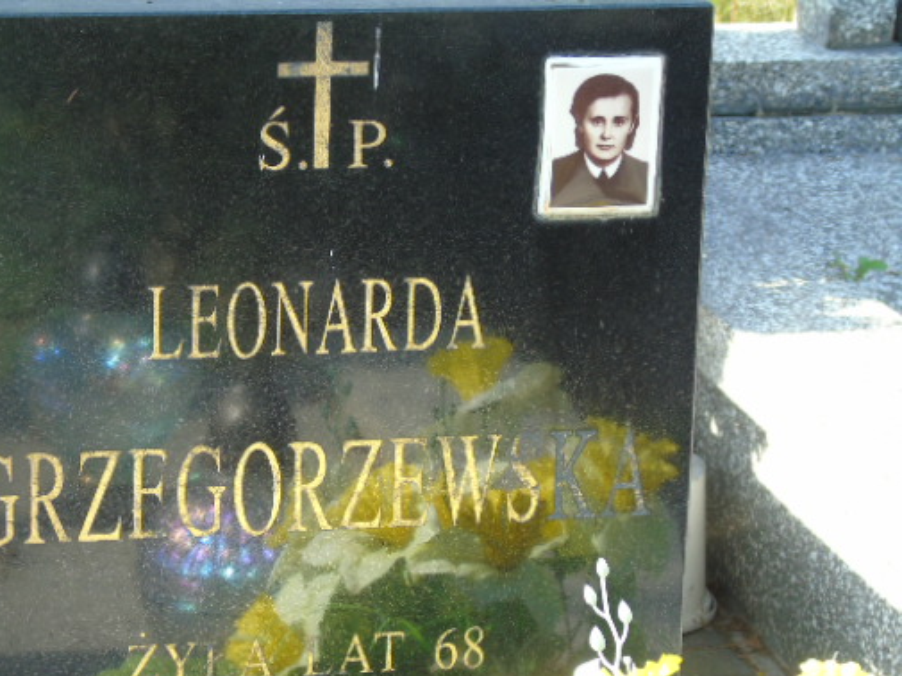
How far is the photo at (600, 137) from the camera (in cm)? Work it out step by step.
Endpoints: (600, 57), (600, 218)
Actual size: about 11.3 cm
Size in pixels = 218 - 57 = 161 px
Focal length: about 3550 px
Distance = focal length * actual size / size in pixels = 3550 * 11.3 / 161 = 249.2 cm
